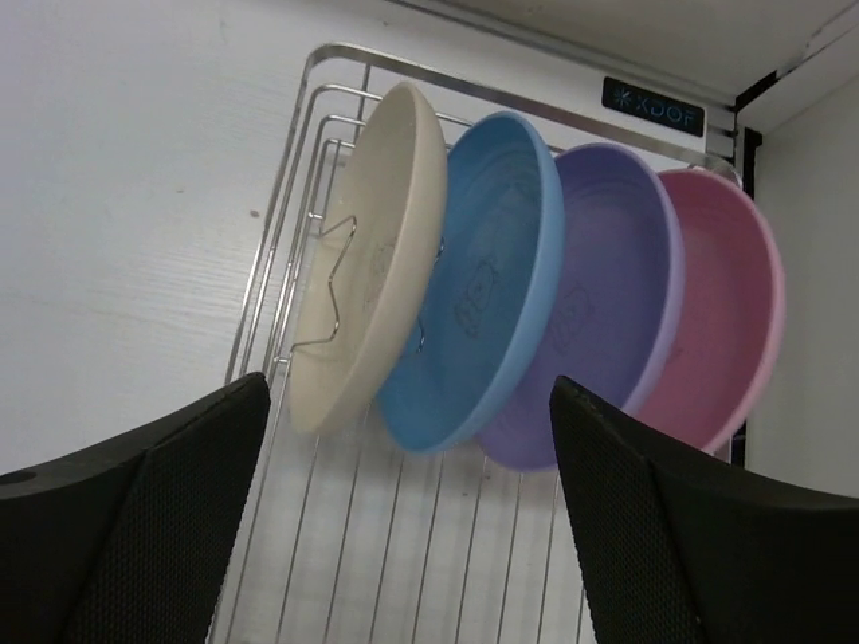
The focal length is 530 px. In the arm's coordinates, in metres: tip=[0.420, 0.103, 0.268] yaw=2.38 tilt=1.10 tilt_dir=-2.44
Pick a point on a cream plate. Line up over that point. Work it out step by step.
Cream plate: at (344, 385)
Spot straight below the gripper: (372, 407)
Gap right in the picture ≈ -0.015 m
Gap up in the picture ≈ 0.008 m
Picture right, in the arm's axes = (cos(yaw), sin(yaw)) = (cos(2.38), sin(2.38)) = (-0.724, 0.690)
Picture up, in the arm's axes = (-sin(yaw), cos(yaw)) = (-0.690, -0.724)
Move = gap right * picture right + gap up * picture up = -0.015 * (-0.724, 0.690) + 0.008 * (-0.690, -0.724) = (0.005, -0.016) m
Target = tip + move = (0.420, 0.103) + (0.005, -0.016) = (0.425, 0.087) m
Distance to move = sqrt(0.005^2 + (-0.016)^2) = 0.017 m
Already lined up (within 0.02 m)? 0.017 < 0.02, so yes
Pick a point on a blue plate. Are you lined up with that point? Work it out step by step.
Blue plate: at (493, 285)
Spot straight below the gripper: (372, 407)
Gap right in the picture ≈ 0.069 m
Gap up in the picture ≈ 0.071 m
Picture right, in the arm's axes = (cos(yaw), sin(yaw)) = (cos(2.38), sin(2.38)) = (-0.724, 0.690)
Picture up, in the arm's axes = (-sin(yaw), cos(yaw)) = (-0.690, -0.724)
Move = gap right * picture right + gap up * picture up = 0.069 * (-0.724, 0.690) + 0.071 * (-0.690, -0.724) = (-0.099, -0.004) m
Target = tip + move = (0.420, 0.103) + (-0.099, -0.004) = (0.321, 0.099) m
Distance to move = sqrt((-0.099)^2 + (-0.004)^2) = 0.099 m
Lined up (within 0.02 m)? 0.099 >= 0.02, so no
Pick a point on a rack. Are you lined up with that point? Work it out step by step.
Rack: at (377, 544)
Spot straight below the gripper: (372, 407)
Gap right in the picture ≈ 0.022 m
Gap up in the picture ≈ -0.090 m
Picture right, in the arm's axes = (cos(yaw), sin(yaw)) = (cos(2.38), sin(2.38)) = (-0.724, 0.690)
Picture up, in the arm's axes = (-sin(yaw), cos(yaw)) = (-0.690, -0.724)
Move = gap right * picture right + gap up * picture up = 0.022 * (-0.724, 0.690) + (-0.090) * (-0.690, -0.724) = (0.046, 0.080) m
Target = tip + move = (0.420, 0.103) + (0.046, 0.080) = (0.466, 0.183) m
Distance to move = sqrt(0.046^2 + 0.080^2) = 0.092 m
Lined up (within 0.02 m)? 0.092 >= 0.02, so no
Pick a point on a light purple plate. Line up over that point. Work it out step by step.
Light purple plate: at (615, 314)
Spot straight below the gripper: (372, 407)
Gap right in the picture ≈ 0.131 m
Gap up in the picture ≈ 0.053 m
Picture right, in the arm's axes = (cos(yaw), sin(yaw)) = (cos(2.38), sin(2.38)) = (-0.724, 0.690)
Picture up, in the arm's axes = (-sin(yaw), cos(yaw)) = (-0.690, -0.724)
Move = gap right * picture right + gap up * picture up = 0.131 * (-0.724, 0.690) + 0.053 * (-0.690, -0.724) = (-0.131, 0.052) m
Target = tip + move = (0.420, 0.103) + (-0.131, 0.052) = (0.289, 0.155) m
Distance to move = sqrt((-0.131)^2 + 0.052^2) = 0.141 m
Already lined up (within 0.02 m)? 0.141 >= 0.02, so no
